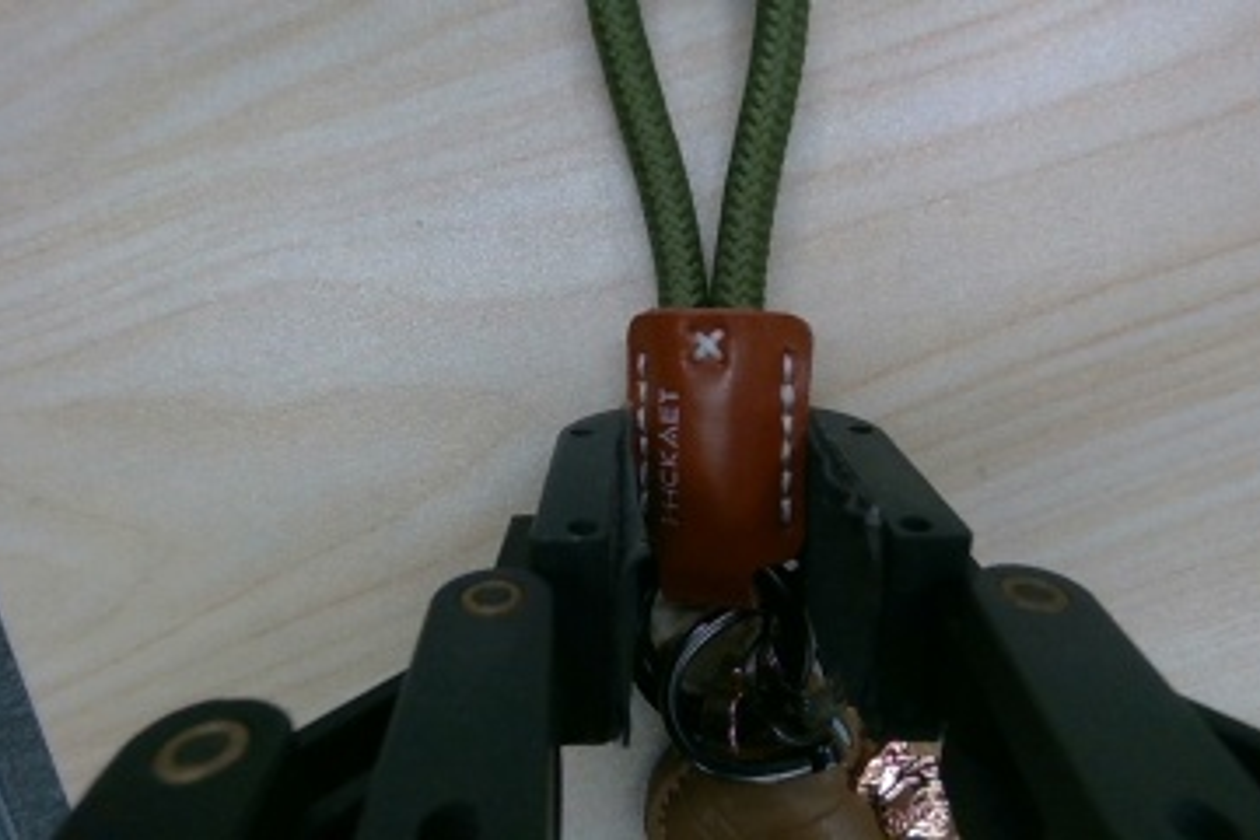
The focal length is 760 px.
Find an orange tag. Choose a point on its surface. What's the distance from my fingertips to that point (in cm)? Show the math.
Where the fingertips would meet: pixel (718, 470), depth ≈ 11.4 cm
Orange tag: pixel (719, 358), depth ≈ 8.9 cm
Ahead = object depth - fingertip depth = 8.9 - 11.4 = -2.5 cm
Right of the fingertips ≈ -0.2 cm
Down from the fingertips ≈ -1.5 cm
Straight-line distance = sqrt(ahead^2 + right^2 + down^2) = sqrt((-2.5)^2 + (-0.2)^2 + (-1.5)^2) = 2.9 cm
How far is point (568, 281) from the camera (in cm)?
11.4
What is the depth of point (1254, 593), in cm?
11.3
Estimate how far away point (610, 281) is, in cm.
11.4
